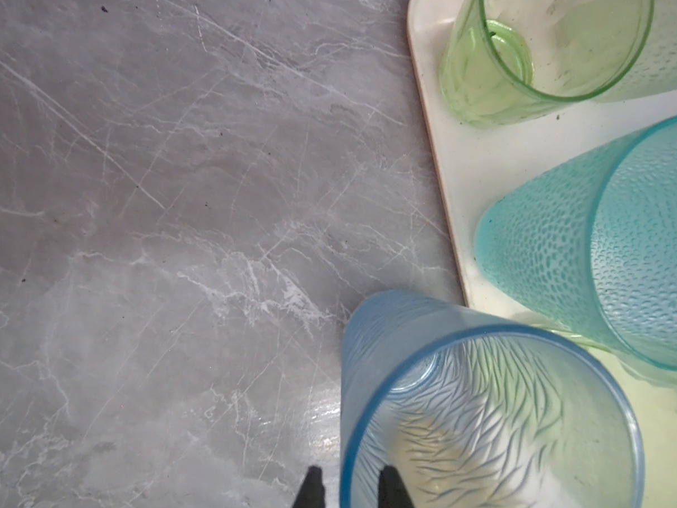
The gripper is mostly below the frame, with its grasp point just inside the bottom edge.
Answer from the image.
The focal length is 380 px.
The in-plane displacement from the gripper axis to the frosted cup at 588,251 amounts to 7.6 cm to the right and 4.0 cm up.
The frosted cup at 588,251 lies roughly 9.8 cm from the fingertips.
